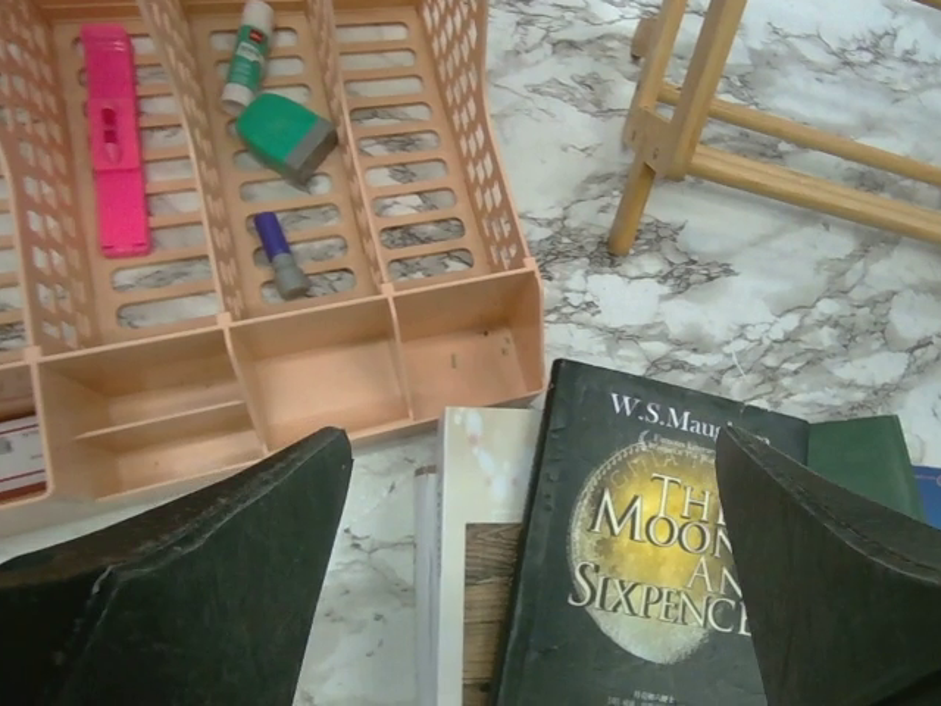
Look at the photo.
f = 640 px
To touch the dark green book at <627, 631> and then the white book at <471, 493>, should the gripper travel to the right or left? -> left
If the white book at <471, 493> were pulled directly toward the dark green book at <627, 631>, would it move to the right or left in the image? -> right
